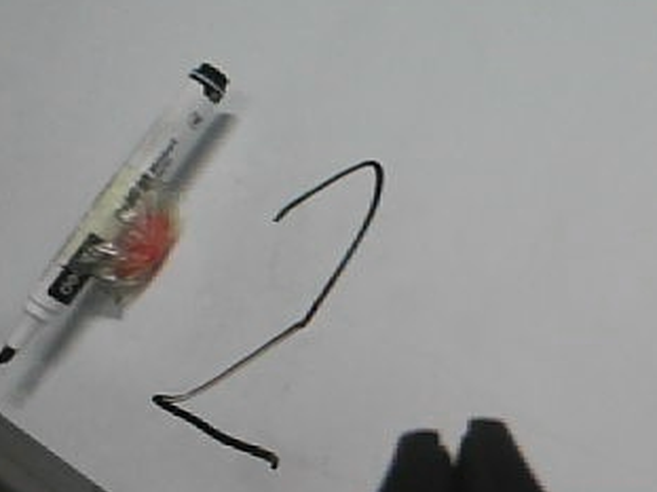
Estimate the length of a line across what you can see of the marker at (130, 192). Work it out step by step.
Actual size ≈ 13.7 cm
Edges: (3, 362), (220, 74)
Apparent size = √((220 - 3)² + (362 - 74)²) = 361 px
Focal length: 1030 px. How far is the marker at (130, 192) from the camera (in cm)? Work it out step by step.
Distance = focal length · actual size / apparent size = 1030 · 13.7 / 361 = 39.1 cm
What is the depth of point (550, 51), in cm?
36.1
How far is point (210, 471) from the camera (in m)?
0.342
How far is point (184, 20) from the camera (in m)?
0.477
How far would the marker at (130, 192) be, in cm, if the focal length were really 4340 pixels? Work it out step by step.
Distance = focal length · actual size / apparent size = 4340 · 13.7 / 361 = 164.7 cm
